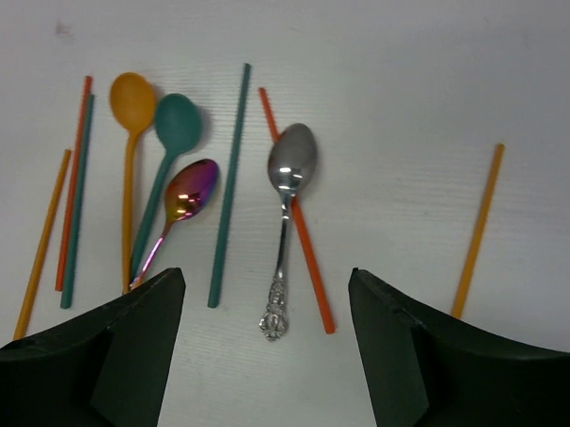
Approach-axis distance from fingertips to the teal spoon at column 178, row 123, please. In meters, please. The approach depth from the fingertips to the teal spoon at column 178, row 123 is about 0.16 meters.
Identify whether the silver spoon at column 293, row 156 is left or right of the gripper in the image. In the photo, the silver spoon at column 293, row 156 is found to the right of the gripper.
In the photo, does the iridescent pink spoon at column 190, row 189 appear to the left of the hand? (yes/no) yes
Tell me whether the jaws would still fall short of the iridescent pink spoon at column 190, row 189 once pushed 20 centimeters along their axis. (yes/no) no
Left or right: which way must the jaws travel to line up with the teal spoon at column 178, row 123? To grasp the teal spoon at column 178, row 123, the jaws have to slide left.
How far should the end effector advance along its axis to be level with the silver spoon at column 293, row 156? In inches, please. Ignoring sideways offset, the silver spoon at column 293, row 156 is ahead of the fingertips along the gripper's pointing direction by 5 inches.
